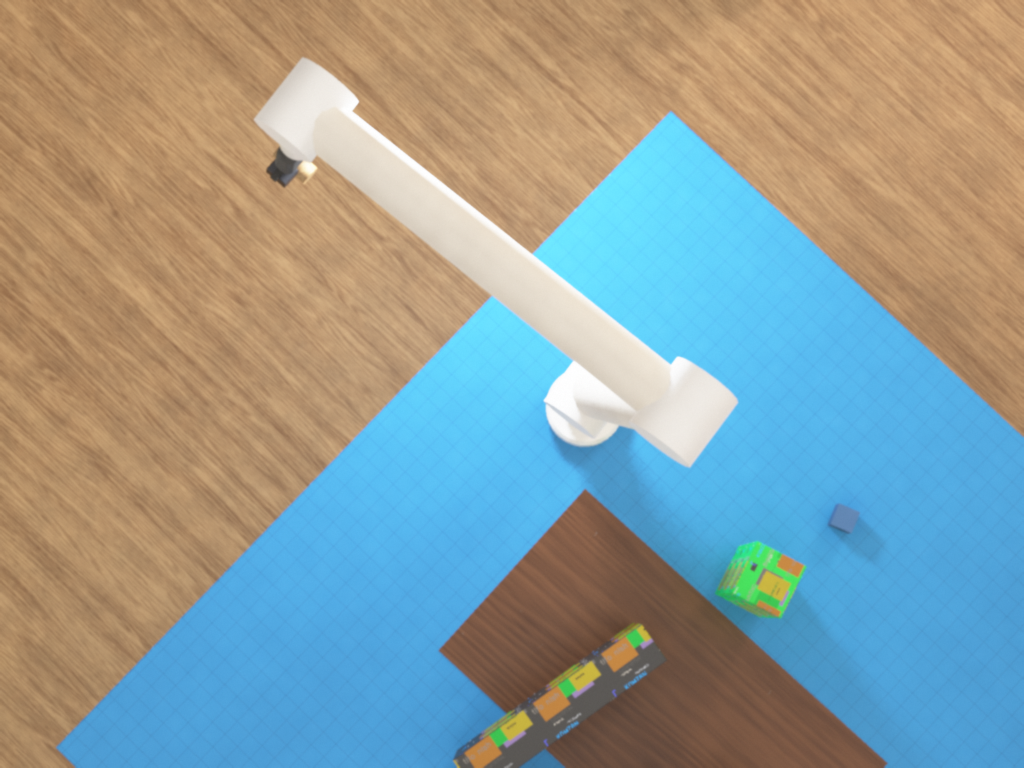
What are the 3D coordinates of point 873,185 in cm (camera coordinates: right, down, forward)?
(64.1, -35.2, 348.3)

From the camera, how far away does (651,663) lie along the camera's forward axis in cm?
243.2

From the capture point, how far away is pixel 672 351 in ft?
8.72

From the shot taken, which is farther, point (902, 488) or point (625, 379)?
point (902, 488)

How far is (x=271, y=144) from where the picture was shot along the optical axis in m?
3.49

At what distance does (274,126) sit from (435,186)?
18.6 centimetres

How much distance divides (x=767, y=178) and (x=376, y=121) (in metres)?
0.70

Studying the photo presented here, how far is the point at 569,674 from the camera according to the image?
2466 millimetres

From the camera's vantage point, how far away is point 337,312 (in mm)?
3458

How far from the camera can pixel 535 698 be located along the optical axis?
2.48 meters

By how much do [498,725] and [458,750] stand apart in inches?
4.49

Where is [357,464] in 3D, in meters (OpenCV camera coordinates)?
(-0.208, 0.108, 2.641)

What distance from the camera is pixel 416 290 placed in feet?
11.36

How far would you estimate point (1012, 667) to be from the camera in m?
2.61

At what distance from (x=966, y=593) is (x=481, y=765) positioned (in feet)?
2.30

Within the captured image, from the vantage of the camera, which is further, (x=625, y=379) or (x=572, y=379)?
(x=572, y=379)

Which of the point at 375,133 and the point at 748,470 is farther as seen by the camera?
the point at 748,470

